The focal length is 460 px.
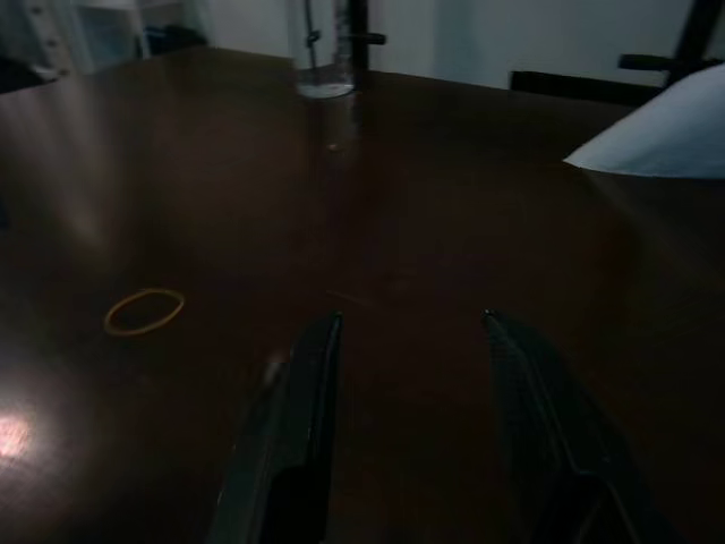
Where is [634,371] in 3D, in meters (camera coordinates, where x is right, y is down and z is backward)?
(0.119, 0.045, -0.203)

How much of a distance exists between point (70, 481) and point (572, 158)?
1.277ft

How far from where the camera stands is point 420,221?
12.30 inches

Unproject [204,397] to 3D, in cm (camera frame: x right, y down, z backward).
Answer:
(-6.8, 5.6, -20.1)

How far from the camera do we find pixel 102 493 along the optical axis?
16.9cm

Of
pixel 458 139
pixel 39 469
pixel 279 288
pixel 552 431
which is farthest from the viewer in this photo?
pixel 458 139

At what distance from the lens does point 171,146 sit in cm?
44.3

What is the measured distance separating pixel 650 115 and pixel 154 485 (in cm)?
39.4

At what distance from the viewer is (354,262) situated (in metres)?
0.277

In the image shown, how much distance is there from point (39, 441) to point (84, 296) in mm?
96

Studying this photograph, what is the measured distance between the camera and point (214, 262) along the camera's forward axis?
283 millimetres

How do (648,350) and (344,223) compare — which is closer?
(648,350)

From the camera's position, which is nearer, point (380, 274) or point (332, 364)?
point (332, 364)

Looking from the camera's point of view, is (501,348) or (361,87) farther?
(361,87)

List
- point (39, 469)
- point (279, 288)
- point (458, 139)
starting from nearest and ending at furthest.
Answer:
point (39, 469) < point (279, 288) < point (458, 139)

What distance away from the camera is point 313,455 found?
6.7 centimetres

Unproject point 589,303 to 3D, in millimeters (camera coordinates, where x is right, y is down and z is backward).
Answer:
(117, 18, -240)

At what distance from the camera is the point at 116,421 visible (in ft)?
0.636

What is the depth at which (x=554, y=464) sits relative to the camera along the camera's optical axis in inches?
2.70

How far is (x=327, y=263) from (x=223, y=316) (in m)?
0.068

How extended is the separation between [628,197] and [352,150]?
0.735 feet

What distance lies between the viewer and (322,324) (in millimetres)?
95

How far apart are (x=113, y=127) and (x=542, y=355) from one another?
532 mm
